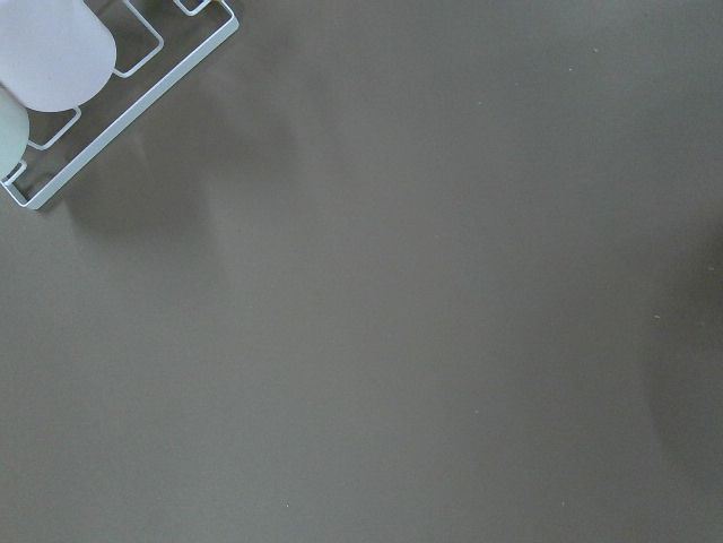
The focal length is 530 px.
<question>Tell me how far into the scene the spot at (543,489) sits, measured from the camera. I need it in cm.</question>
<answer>38.9</answer>
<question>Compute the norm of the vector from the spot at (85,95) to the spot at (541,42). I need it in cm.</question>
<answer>33.5</answer>
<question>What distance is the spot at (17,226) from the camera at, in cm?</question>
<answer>42.4</answer>
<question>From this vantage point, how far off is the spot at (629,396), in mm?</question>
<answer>389</answer>
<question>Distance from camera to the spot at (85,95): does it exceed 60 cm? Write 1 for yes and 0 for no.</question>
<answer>0</answer>
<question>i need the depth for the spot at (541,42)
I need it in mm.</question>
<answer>410</answer>
